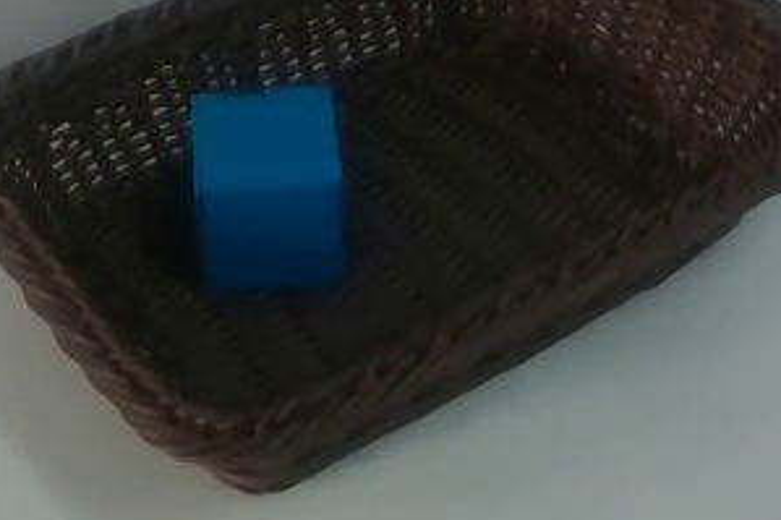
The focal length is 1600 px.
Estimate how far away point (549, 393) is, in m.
0.570
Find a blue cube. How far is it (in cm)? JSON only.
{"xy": [265, 145], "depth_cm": 54.4}
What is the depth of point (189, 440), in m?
0.470
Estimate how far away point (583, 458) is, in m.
0.552
